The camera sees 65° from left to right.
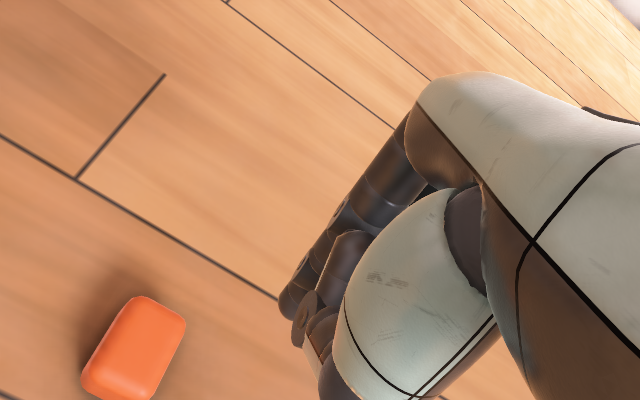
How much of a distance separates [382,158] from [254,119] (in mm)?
288

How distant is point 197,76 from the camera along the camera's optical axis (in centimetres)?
40.8

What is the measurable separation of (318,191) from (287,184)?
0.030 meters

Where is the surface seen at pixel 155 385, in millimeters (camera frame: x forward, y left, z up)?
(253, 82, -93)

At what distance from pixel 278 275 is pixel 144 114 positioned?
0.150m

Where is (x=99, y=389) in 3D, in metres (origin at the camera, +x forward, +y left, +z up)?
(0.248, 0.108, -0.093)

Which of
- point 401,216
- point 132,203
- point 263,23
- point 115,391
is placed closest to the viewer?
point 401,216

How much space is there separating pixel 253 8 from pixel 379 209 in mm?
395

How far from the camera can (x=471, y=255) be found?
86mm

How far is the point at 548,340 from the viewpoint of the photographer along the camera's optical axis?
65 mm

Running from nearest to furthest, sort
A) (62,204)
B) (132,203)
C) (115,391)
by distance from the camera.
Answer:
1. (115,391)
2. (62,204)
3. (132,203)

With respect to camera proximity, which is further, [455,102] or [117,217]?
[117,217]

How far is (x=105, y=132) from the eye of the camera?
13.39 inches

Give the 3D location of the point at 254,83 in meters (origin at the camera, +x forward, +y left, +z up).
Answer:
(0.440, 0.057, 0.101)

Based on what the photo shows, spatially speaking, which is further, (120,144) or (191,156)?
(191,156)

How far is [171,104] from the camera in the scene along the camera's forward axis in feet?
1.249

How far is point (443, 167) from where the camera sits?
10.7cm

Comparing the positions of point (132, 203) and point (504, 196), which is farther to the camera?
point (132, 203)

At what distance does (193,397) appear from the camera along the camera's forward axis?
0.957 feet

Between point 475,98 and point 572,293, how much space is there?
5.7cm

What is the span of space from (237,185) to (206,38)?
0.143m

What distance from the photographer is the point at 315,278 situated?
0.167 meters

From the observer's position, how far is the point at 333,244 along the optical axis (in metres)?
0.160
